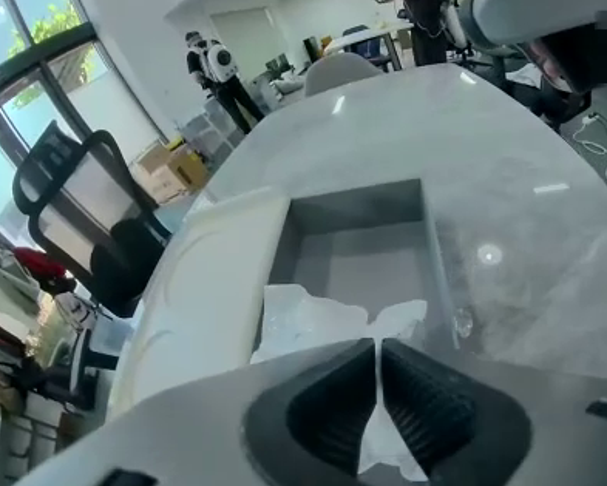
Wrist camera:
**How far is the surface at (204, 172) to the surface at (521, 309)?
[A] 1576 mm
[B] 7125 mm
[C] 741 mm
[D] 3351 mm**
D

**What's the z-distance of the surface at (249, 60) from the camera?
[A] 4065 mm
[B] 1879 mm
[C] 868 mm
[D] 401 mm**
A

**Between the box seen at (352, 253) and the surface at (422, 133), what's the distance?
[A] 114 mm
[B] 234 mm**
B

